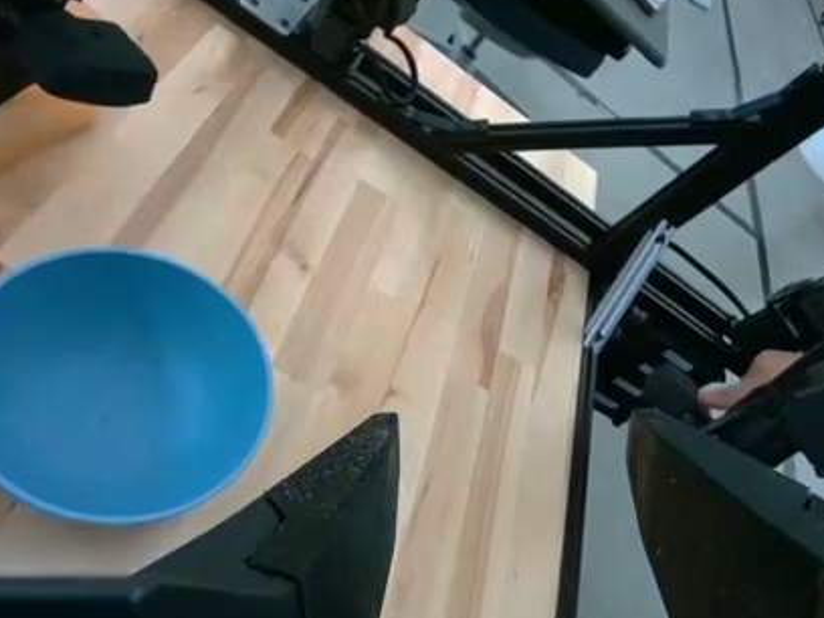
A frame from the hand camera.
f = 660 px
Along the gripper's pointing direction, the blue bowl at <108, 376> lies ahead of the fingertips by 250 mm.
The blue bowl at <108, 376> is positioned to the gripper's left.
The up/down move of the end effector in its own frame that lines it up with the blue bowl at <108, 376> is 104 mm down.
